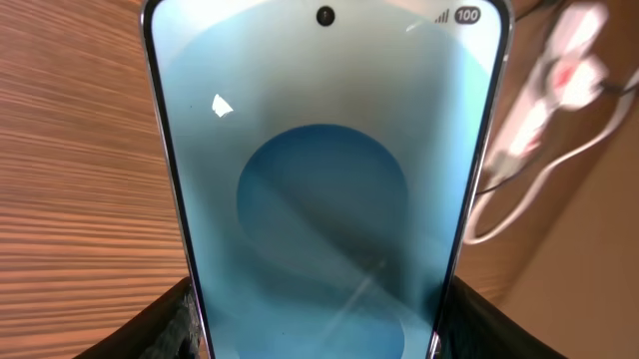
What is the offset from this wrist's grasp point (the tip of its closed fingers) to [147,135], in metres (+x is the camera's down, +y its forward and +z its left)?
(-0.061, 0.099, 0.103)

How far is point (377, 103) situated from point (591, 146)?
715mm

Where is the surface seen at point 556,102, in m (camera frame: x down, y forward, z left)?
(-0.088, 0.360, -0.266)

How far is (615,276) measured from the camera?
0.613m

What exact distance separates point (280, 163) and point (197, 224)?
2.5 cm

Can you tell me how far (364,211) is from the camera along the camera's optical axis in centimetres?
7.6

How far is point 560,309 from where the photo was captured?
26.40 inches

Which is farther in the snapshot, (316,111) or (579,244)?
(579,244)

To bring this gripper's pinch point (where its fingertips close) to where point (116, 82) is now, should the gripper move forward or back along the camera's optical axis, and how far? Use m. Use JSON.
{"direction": "forward", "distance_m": 0.079}

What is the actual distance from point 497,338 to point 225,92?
7.1 cm

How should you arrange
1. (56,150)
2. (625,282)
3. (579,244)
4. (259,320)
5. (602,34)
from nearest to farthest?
1. (259,320)
2. (56,150)
3. (602,34)
4. (625,282)
5. (579,244)

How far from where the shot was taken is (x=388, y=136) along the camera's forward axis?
6.9 cm

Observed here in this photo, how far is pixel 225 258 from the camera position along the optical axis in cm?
8.0

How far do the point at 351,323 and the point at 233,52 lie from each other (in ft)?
0.246

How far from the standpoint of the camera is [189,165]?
71 millimetres

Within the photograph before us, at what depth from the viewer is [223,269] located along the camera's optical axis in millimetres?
81

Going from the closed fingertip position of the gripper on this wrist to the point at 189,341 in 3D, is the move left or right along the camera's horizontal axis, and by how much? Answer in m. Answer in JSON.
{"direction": "left", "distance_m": 0.032}

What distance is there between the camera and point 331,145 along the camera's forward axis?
7.0cm

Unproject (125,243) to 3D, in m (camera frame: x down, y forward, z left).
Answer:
(0.043, 0.217, 0.131)

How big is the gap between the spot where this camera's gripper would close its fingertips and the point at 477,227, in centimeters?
46.8

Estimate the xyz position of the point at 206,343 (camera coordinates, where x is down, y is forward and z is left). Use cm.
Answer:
(4.6, 9.0, 3.2)

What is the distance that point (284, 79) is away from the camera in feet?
0.213

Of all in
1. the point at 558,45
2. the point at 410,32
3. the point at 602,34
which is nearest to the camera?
the point at 410,32

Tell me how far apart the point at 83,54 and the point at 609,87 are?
2.292 ft

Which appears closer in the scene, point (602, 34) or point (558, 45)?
point (558, 45)

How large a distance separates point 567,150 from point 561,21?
0.269 metres
